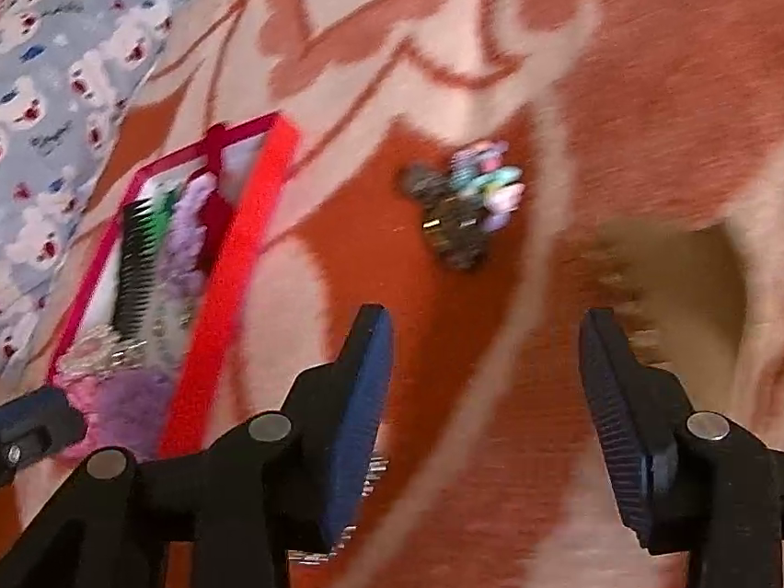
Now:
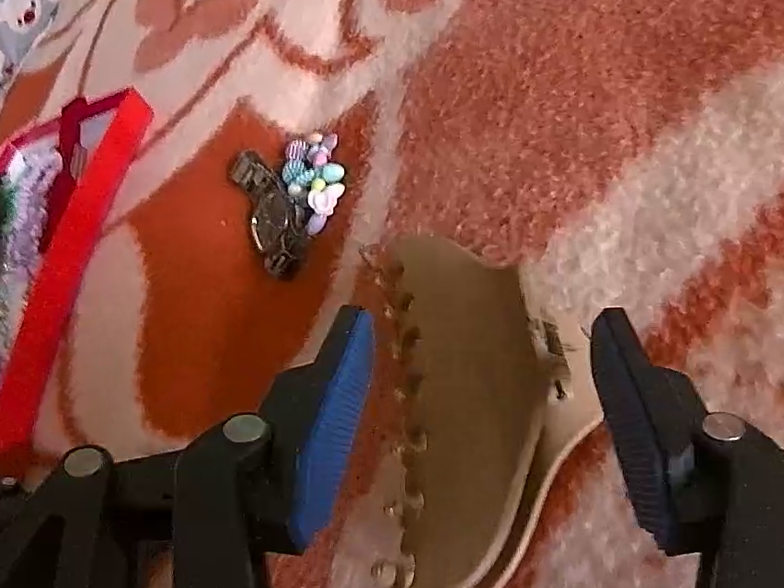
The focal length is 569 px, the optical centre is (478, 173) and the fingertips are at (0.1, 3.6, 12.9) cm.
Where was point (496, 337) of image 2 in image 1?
[715, 284]
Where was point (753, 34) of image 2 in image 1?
out of view
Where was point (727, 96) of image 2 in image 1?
out of view
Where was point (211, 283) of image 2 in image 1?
[393, 283]
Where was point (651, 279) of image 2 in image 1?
out of view
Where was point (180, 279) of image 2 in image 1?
[359, 282]
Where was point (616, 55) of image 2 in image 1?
[750, 59]
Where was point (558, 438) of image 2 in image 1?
[759, 363]
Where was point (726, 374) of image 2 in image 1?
out of view
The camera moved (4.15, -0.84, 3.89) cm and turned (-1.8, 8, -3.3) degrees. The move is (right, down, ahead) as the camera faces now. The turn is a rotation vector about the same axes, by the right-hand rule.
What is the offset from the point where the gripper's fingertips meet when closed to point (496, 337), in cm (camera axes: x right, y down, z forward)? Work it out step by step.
Match in image 1: (715, 284)
Lens distortion: too large to triangulate
Depth ≈ 12.8 cm
Right of the camera = (x - centre x) · depth / focal length = (496 - 478) · 12.8 / 569 = 0.4 cm
Down from the camera = (y - centre y) · depth / focal length = (337 - 173) · 12.8 / 569 = 3.7 cm
From the fingertips = (right, down, depth) - fingertips = (0.4, 3.7, 12.8) - (0.1, 3.6, 12.9) = (0.3, 0.1, -0.1) cm
Between the fingers? yes
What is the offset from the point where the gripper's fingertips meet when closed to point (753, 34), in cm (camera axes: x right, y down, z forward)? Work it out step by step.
Match in image 1: out of view, so can't triangulate
Depth ≈ 19.4 cm
Right of the camera ≈ 10.5 cm
Down from the camera ≈ -5.3 cm
From the fingertips = (right, down, depth) - fingertips = (10.5, -5.3, 19.4) - (0.1, 3.6, 12.9) = (10.4, -8.9, 6.5) cm
Between the fingers? no
